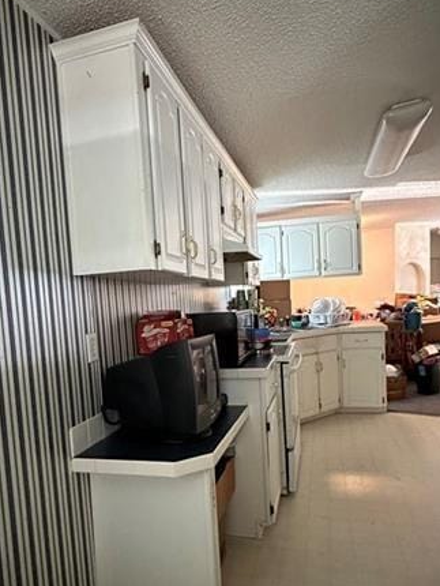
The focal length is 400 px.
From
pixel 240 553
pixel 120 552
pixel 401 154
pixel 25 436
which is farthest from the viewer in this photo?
pixel 401 154

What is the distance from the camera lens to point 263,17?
156 cm

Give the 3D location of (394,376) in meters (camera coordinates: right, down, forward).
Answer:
(2.04, 1.02, 4.65)

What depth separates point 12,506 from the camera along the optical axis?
113 centimetres

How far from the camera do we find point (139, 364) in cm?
155

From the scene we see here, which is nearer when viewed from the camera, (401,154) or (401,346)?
(401,154)

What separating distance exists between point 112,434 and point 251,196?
2455 millimetres

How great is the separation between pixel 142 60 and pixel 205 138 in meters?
0.76

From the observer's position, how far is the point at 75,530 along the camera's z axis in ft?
4.59

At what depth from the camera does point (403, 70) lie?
6.45ft

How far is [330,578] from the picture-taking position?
173cm

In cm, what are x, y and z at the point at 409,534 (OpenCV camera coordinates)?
(101, 130, 203)

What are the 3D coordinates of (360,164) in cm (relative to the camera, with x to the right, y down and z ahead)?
(111, -99, 331)

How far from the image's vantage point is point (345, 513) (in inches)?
89.5

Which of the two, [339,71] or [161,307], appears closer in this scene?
[339,71]

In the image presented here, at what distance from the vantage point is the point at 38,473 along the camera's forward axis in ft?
4.08

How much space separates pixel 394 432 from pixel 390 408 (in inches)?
31.5

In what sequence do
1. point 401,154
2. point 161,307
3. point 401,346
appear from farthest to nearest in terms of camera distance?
1. point 401,346
2. point 401,154
3. point 161,307

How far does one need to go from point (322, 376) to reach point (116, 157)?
11.0ft

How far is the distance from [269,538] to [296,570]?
11.0 inches

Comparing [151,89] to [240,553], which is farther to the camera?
[240,553]

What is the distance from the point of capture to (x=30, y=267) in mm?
1307

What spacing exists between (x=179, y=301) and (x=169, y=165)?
117cm
